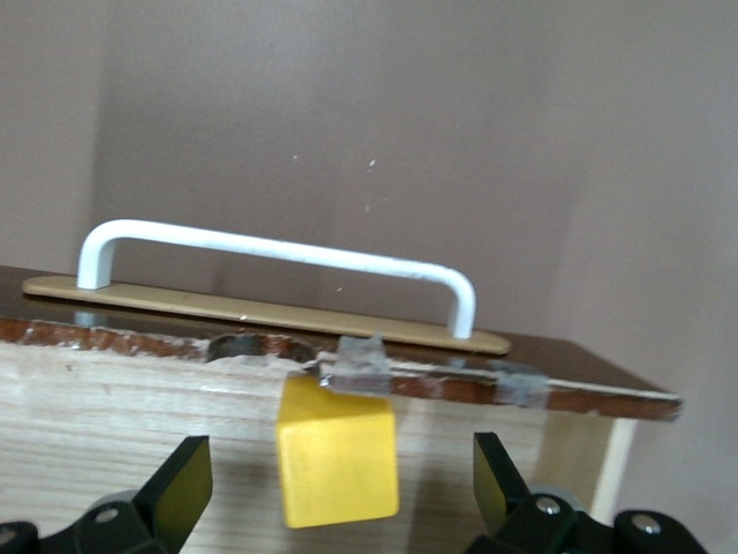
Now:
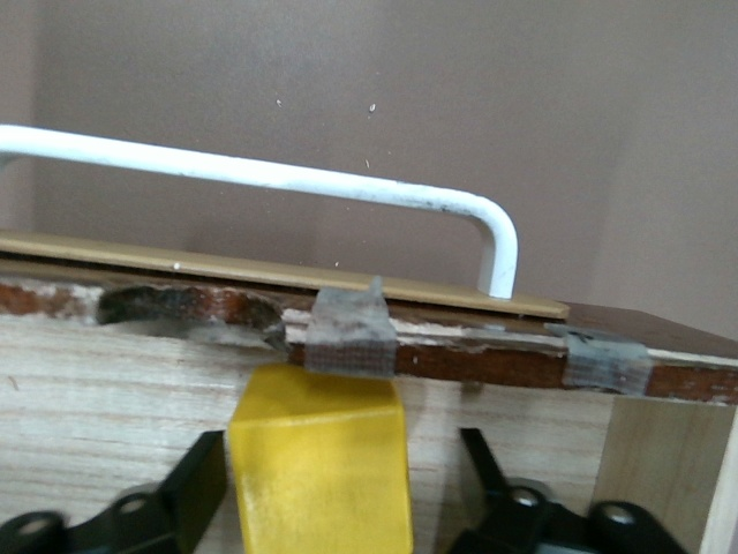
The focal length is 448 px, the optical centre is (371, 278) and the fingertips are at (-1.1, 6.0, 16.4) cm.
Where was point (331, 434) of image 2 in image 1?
[344, 431]
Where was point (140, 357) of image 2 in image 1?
[200, 371]
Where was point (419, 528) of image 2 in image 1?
[402, 499]
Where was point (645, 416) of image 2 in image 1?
[567, 419]
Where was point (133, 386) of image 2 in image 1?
[194, 392]
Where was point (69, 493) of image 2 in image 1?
[144, 470]
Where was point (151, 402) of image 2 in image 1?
[207, 404]
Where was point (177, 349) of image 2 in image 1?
[227, 366]
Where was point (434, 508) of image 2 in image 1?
[414, 485]
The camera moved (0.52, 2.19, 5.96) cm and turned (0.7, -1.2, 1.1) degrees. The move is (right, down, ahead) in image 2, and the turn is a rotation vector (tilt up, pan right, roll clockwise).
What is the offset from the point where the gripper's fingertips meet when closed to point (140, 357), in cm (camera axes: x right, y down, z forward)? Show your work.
In image 1: (200, 371)
Lens distortion: small
Corrected for the turn = (200, 371) rotated by (-0.7, 1.2, -1.1) degrees = (212, 379)
Shift in x = 212 − 140 = 72 px
Pixels from centre = 212 − 371 = -159 px
Depth = (focal length × move right − pixels from centre × move ahead) ÷ shift = (448 × 0.52 − (-159) × 5.96) ÷ 72 = (232.96 − (-947.64)) ÷ 72 = 1180.6 ÷ 72 = 16.4 cm
Right of the camera = (x − centre x) × depth ÷ focal length = (140 − 371) × 16.4 ÷ 448 = -8.5 cm
Down from the camera = (y − centre y) × depth ÷ focal length = (357 − 278) × 16.4 ÷ 448 = 2.9 cm
From the fingertips = (right, down, depth) − fingertips = (-8.5, 2.9, 16.4) − (-1.1, 6.0, 16.4) = (-7.4, -3.1, 0.0) cm
Between the fingers? no
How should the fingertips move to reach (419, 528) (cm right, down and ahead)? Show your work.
In image 1: (402, 499)
Lens distortion: small
Corrected for the turn = (402, 499) rotated by (-0.7, 1.2, -1.1) degrees = (416, 506)
Shift in y = 506 − 528 = -22 px
Pixels from centre = 506 − 278 = 228 px
Depth = (focal length × move down − pixels from centre × move ahead) ÷ shift = (448 × 2.19 − 228 × 5.96) ÷ (-22) = (981.12 − 1358.88) ÷ (-22) = -377.76 ÷ (-22) = 17.2 cm
Right of the camera = (x − centre x) × depth ÷ focal length = (419 − 371) × 17.2 ÷ 448 = 1.8 cm
Down from the camera = (y − centre y) × depth ÷ focal length = (528 − 278) × 17.2 ÷ 448 = 9.6 cm
From the fingertips = (right, down, depth) − fingertips = (1.8, 9.6, 17.2) − (-1.1, 6.0, 16.4) = (2.9, 3.6, 0.8) cm
Between the fingers? no
